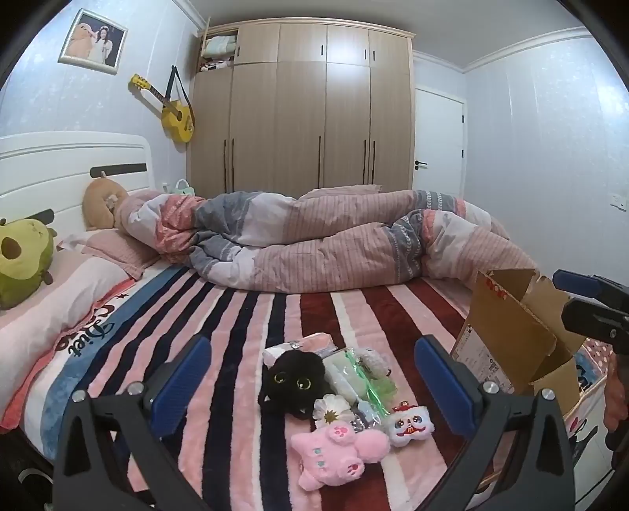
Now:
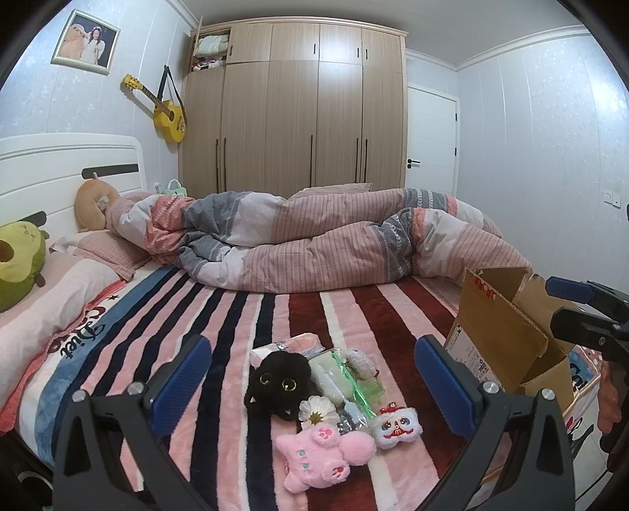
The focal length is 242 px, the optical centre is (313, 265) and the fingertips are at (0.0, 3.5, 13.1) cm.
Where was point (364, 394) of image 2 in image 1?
[377, 393]
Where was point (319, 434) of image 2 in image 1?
[334, 432]
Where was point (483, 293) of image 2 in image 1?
[494, 294]
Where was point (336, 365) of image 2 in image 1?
[350, 364]
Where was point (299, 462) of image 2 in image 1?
[315, 460]
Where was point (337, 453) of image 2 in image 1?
[353, 450]
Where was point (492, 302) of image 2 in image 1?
[503, 302]
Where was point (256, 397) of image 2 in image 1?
[271, 396]
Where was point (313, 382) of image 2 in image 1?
[326, 381]
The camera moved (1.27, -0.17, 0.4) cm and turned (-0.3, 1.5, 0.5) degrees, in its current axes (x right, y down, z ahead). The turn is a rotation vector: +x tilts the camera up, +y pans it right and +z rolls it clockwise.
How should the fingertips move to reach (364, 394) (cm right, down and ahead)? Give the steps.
Same point in image 1: (377, 393)
Lens distortion: too large to triangulate
Depth ≈ 28.1 cm
Right of the camera ≈ 6.6 cm
Down from the camera ≈ 16.9 cm
From the fingertips = (right, down, depth) - fingertips = (6.6, 16.9, 28.1) - (0.0, 3.5, 13.1) = (6.6, 13.4, 15.0) cm
Between the fingers? no
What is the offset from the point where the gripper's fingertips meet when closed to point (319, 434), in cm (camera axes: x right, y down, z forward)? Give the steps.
Same point in image 1: (334, 432)
Lens distortion: too large to triangulate
Depth ≈ 20.8 cm
Right of the camera ≈ 0.6 cm
Down from the camera ≈ 17.7 cm
From the fingertips = (right, down, depth) - fingertips = (0.6, 17.7, 20.8) - (0.0, 3.5, 13.1) = (0.6, 14.2, 7.7) cm
Between the fingers? no
